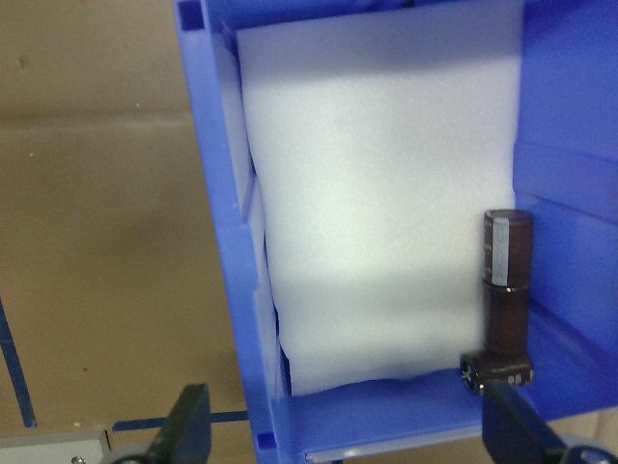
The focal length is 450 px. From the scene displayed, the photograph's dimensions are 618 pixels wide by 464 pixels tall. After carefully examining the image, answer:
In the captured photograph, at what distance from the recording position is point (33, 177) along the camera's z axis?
0.298 metres

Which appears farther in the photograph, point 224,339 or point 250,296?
point 224,339

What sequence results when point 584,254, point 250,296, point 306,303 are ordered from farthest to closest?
point 306,303
point 584,254
point 250,296

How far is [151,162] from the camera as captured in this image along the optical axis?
0.302 metres

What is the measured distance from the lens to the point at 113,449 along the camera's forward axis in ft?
1.204

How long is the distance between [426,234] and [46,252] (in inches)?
10.46

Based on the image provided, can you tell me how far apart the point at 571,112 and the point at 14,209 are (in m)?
0.353

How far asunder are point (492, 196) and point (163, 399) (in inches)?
11.53

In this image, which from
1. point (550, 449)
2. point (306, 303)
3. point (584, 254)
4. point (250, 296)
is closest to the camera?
point (550, 449)

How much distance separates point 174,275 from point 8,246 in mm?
114

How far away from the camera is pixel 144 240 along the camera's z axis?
1.041 feet

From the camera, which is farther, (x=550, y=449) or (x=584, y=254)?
(x=584, y=254)

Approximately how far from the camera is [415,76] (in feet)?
0.886

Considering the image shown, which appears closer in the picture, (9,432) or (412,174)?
(412,174)

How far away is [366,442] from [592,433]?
0.837ft

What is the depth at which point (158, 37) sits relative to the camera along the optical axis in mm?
280

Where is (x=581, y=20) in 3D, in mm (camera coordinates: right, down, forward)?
(139, -109, 229)

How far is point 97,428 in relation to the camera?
0.359 meters

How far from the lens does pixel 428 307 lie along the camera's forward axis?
320 mm

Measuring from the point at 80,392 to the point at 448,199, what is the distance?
12.39 inches

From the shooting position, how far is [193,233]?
319 millimetres

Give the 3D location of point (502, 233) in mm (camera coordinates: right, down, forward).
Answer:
(119, 1, 281)

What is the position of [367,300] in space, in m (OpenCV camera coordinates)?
(0.038, 0.048, 0.314)
